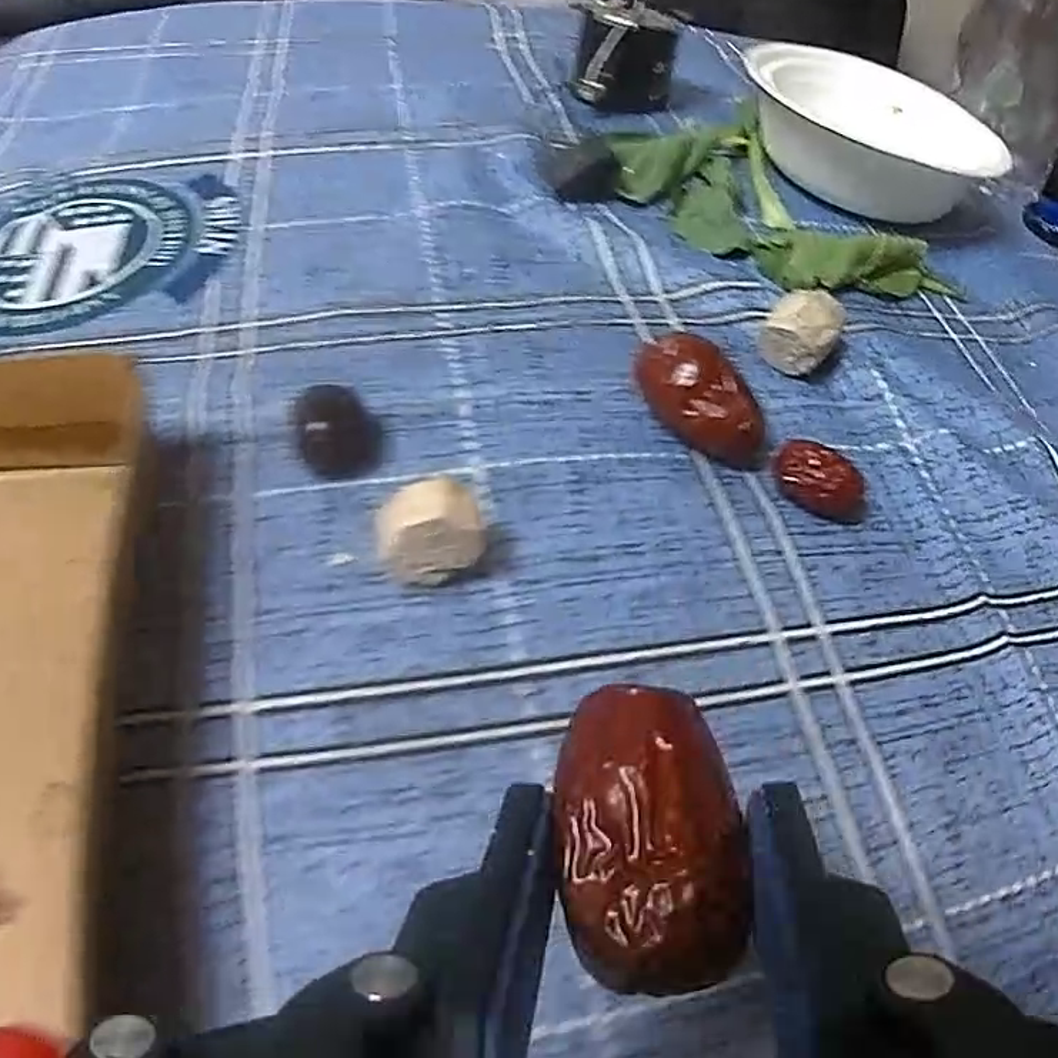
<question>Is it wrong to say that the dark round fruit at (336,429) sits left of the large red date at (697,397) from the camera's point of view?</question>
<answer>no</answer>
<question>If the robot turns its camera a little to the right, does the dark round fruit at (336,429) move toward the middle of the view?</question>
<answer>no</answer>
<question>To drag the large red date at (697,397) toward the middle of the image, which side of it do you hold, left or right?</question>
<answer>left</answer>
